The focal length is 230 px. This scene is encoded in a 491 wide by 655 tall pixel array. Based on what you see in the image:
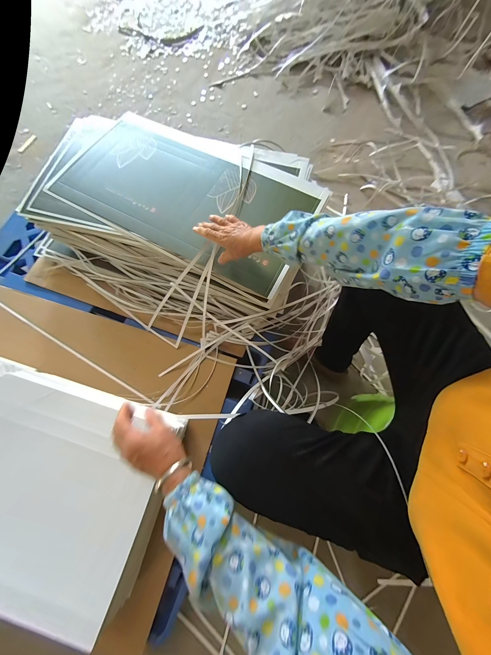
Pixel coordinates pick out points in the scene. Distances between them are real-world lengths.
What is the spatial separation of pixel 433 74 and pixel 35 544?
7.881ft

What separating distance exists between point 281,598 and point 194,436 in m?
0.406

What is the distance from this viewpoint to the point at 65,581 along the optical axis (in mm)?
434

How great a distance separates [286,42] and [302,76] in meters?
0.213

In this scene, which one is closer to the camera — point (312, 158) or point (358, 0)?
point (312, 158)

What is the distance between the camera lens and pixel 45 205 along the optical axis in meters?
0.609

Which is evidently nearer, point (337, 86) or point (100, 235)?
point (100, 235)

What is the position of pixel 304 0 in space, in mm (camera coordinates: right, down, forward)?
(315, -1753, 1247)

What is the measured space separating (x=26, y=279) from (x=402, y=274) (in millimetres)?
991

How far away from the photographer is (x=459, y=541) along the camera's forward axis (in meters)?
0.201

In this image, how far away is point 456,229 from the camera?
22.6 centimetres

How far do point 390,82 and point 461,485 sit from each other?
71.23 inches

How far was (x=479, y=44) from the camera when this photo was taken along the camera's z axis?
129.3 cm

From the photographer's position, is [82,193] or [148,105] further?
[148,105]

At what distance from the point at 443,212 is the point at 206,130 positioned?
134.4cm

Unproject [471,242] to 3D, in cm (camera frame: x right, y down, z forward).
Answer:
(21.0, -7.9, 21.7)

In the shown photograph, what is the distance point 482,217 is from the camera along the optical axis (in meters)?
0.229

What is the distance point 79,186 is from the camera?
637mm

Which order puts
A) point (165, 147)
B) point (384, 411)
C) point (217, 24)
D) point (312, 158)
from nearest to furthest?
point (384, 411) → point (165, 147) → point (312, 158) → point (217, 24)

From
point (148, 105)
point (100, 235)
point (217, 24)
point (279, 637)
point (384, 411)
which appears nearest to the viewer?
point (279, 637)

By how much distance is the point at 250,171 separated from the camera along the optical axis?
65.5 centimetres

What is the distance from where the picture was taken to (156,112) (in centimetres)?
121.5

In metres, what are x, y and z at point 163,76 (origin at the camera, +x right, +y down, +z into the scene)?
(-0.449, -1.369, 1.268)
